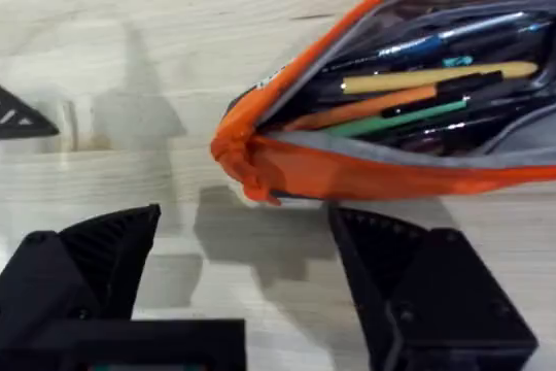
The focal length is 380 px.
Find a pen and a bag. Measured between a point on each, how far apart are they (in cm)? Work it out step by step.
Pen: at (402, 80), depth ≈ 22.5 cm
Bag: at (303, 164), depth ≈ 20.1 cm
Difference in the image plane ≈ 8.1 cm
Depth difference = 22.5 − 20.1 = 2.4 cm
Total distance = √(difference in the image plane² + depth difference²) = √(8.1² + 2.4²) = 8.4 cm
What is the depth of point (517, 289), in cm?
24.8
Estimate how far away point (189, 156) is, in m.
0.308
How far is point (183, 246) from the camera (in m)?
0.312
